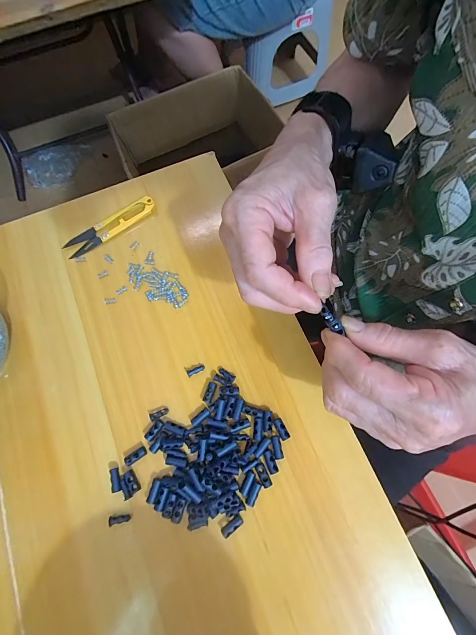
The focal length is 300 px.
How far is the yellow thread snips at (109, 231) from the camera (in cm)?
32.7
